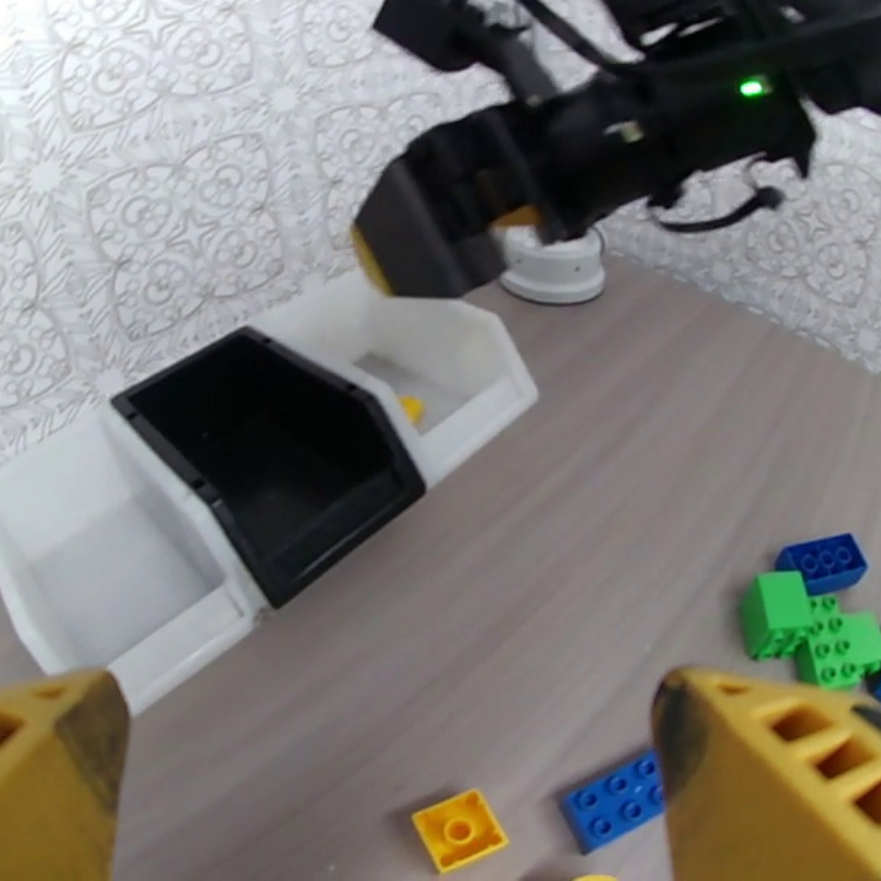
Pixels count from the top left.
Operator: Wedging a spacer between the blue brick at (616,803) and the green brick at (777,619), should it be placed just right or left of the green brick at (777,619) in the image?
Robot: Left.
Operator: Nudge the green brick at (777,619) a little rightward in the picture: are the blue brick at (616,803) and the green brick at (777,619) then further apart or closer together?
Robot: Further apart.
Operator: Viewing this photo on a small screen that starts at the top and scrolls down, which of the blue brick at (616,803) or the green brick at (777,619) comes into view last?
Robot: The blue brick.
